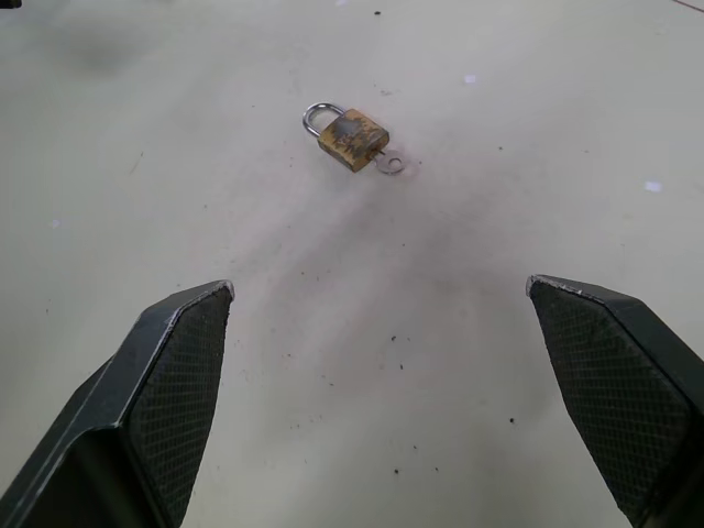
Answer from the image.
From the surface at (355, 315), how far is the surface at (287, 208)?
The straight-line distance between the surface at (355, 315) and the surface at (287, 208) is 5.6 centimeters.
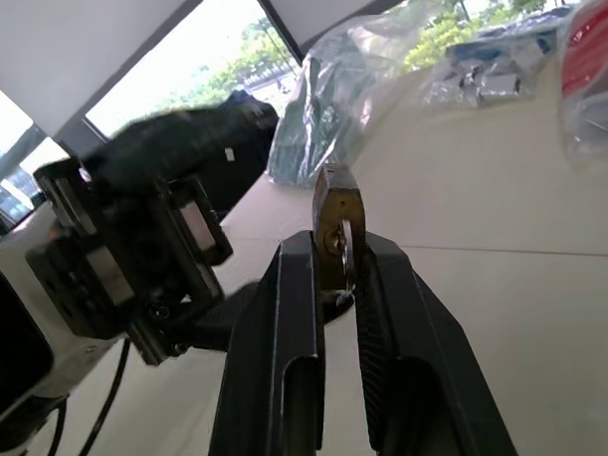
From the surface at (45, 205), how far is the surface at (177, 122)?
The straight-line distance between the surface at (45, 205) and the surface at (177, 122) is 5.6 centimeters.
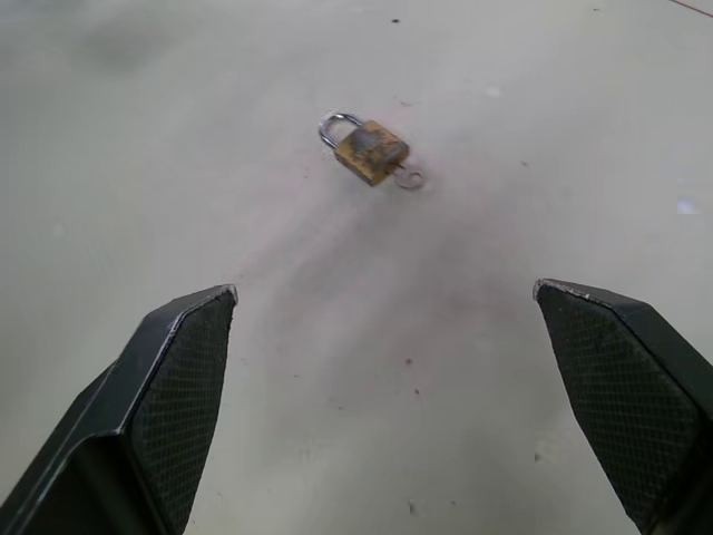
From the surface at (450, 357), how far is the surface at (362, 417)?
The straight-line distance between the surface at (450, 357) and the surface at (362, 417) is 3.2 centimeters.
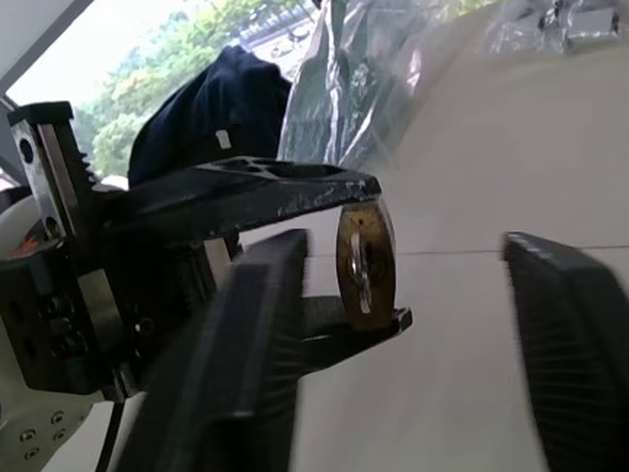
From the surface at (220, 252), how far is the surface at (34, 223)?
The straight-line distance between the surface at (220, 252) and the surface at (34, 223) is 5.4 centimeters.
